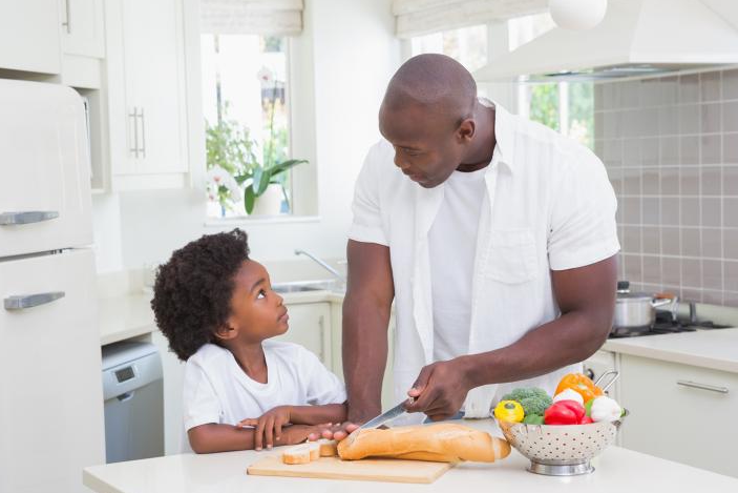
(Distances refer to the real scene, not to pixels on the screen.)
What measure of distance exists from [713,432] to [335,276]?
7.12 feet

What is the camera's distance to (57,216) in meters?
2.87

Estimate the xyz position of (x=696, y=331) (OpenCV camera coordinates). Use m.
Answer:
(0.99, 0.26, 3.27)

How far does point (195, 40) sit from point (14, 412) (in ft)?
6.49

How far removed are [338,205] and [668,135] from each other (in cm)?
169

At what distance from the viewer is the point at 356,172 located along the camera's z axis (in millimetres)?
4896

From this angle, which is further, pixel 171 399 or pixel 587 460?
pixel 171 399

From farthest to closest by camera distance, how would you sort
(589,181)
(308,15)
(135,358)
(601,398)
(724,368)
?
(308,15)
(135,358)
(724,368)
(589,181)
(601,398)

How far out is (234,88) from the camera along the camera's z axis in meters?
4.87

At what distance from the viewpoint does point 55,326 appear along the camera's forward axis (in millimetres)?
2855

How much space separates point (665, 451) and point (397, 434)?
1.60 meters

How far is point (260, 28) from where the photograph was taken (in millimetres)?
4775

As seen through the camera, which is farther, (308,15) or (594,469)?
(308,15)

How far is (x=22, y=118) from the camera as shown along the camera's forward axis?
9.03 ft

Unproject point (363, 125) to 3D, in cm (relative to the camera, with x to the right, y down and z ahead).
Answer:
(-2, -55, 493)

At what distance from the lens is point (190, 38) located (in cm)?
426

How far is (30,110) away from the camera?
9.14 ft

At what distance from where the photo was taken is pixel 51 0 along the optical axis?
3295 mm

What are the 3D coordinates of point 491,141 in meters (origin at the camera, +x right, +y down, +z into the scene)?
(0.21, -0.18, 1.87)

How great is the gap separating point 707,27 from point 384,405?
1871 millimetres

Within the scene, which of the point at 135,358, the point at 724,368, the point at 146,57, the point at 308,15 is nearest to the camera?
the point at 724,368

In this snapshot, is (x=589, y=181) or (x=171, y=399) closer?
(x=589, y=181)

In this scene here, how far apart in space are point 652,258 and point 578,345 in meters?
2.00
